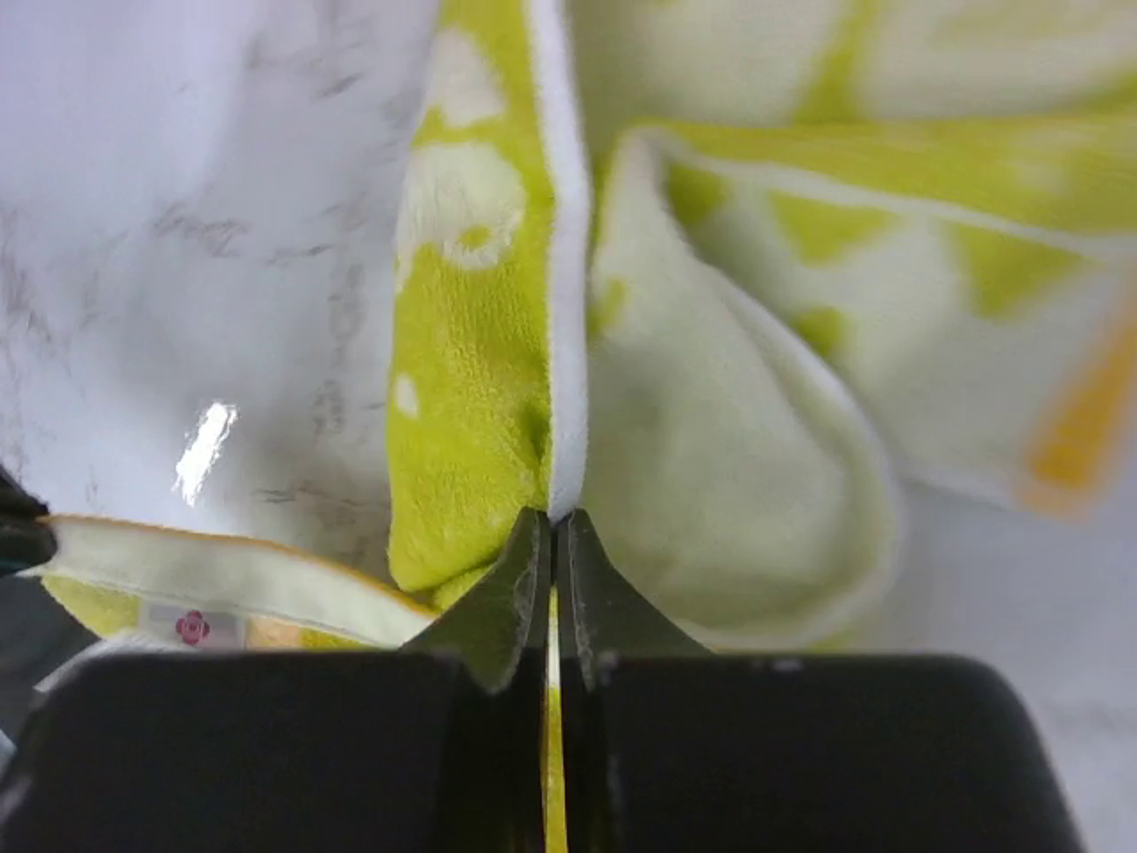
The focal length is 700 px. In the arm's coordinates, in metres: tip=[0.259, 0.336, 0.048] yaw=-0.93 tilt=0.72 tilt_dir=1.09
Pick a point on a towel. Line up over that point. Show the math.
Towel: at (819, 235)
Spot straight below the gripper: (595, 487)
Offset right in the picture ≈ 0.049 m
Offset up in the picture ≈ 0.059 m
Picture right, in the arm's axes = (cos(yaw), sin(yaw)) = (cos(-0.93), sin(-0.93)) = (0.598, -0.802)
Picture up, in the arm's axes = (-sin(yaw), cos(yaw)) = (0.802, 0.598)
Move = offset right × picture right + offset up × picture up = 0.049 × (0.598, -0.802) + 0.059 × (0.802, 0.598) = (0.077, -0.004) m
Target = tip + move = (0.259, 0.336) + (0.077, -0.004) = (0.336, 0.332) m
Length of the move = √(0.077² + (-0.004)²) = 0.077 m
Lined up to begin with (within 0.02 m)? 0.077 ≥ 0.02, so no
